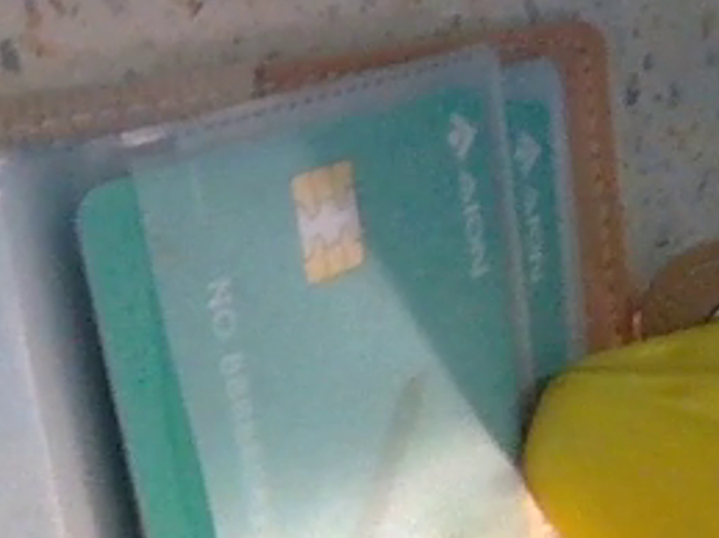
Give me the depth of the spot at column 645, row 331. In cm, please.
16.2
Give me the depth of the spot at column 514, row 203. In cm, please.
13.3
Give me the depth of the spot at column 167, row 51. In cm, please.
10.7
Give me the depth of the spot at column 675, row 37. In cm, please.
16.5
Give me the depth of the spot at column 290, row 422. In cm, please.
10.6
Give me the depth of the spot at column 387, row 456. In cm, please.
11.7
